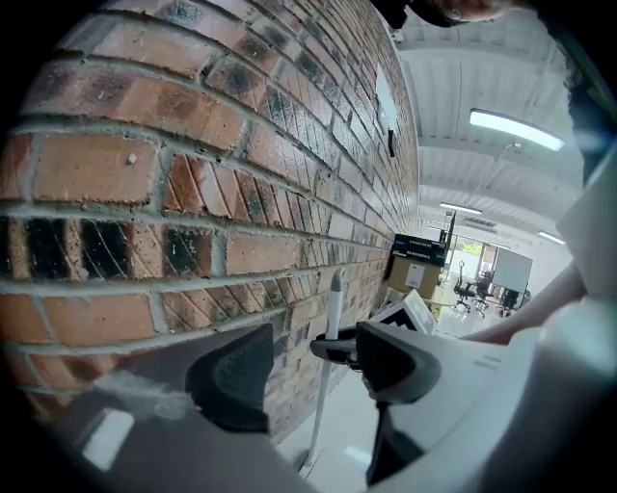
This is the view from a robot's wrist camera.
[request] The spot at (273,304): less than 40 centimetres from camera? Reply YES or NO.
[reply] YES
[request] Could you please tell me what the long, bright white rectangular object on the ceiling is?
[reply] A ceiling light
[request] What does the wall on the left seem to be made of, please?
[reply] Brick
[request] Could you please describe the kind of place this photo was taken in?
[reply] It looks like an indoor office or workspace with a white ceiling and office chairs in the background.
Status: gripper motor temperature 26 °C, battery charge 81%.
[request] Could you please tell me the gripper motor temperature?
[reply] The gripper motor temperature is 26 °C.
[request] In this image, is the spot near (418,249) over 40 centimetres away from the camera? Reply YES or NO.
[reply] YES
